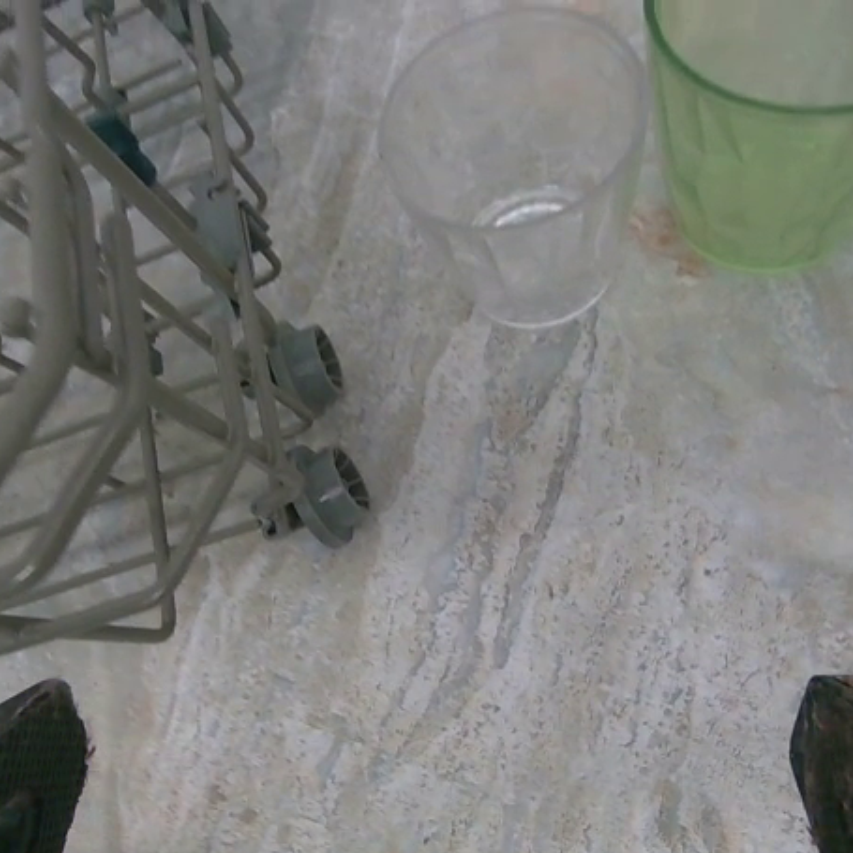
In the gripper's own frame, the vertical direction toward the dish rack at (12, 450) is up.
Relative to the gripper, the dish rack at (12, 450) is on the left.
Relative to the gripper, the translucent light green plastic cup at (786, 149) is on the right.
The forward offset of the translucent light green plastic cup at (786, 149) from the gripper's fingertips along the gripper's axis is 11.8 centimeters.
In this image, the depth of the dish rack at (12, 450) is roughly 10.7 centimeters.
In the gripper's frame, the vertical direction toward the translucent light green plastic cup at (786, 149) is up.
